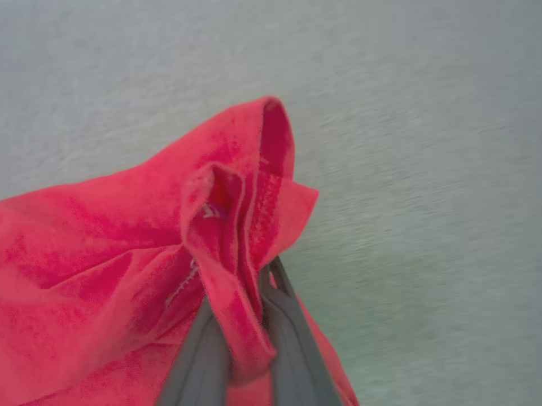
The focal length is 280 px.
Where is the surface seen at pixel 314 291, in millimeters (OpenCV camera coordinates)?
(23, 47, 152)

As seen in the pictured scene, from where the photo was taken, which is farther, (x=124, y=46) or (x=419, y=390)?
(x=124, y=46)

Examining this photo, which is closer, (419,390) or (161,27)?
(419,390)

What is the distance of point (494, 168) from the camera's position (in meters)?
0.172

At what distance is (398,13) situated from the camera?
0.690 ft

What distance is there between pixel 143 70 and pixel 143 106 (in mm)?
31

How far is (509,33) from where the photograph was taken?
0.204 meters

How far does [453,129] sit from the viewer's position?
178 millimetres

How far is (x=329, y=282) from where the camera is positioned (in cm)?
15.3

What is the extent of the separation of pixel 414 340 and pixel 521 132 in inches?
5.62

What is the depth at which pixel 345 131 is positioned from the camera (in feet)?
0.579

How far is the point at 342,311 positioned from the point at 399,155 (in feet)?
0.318

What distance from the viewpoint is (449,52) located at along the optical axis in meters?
0.197

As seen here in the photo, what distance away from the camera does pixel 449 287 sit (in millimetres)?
153

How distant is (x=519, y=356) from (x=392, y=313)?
65 mm

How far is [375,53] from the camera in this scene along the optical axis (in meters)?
0.196

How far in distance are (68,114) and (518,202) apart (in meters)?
0.284

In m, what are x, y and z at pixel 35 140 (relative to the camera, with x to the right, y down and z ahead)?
(-0.156, -0.042, 0.169)

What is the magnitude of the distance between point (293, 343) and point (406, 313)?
112 millimetres

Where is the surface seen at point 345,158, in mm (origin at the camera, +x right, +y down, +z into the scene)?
(44, -27, 171)
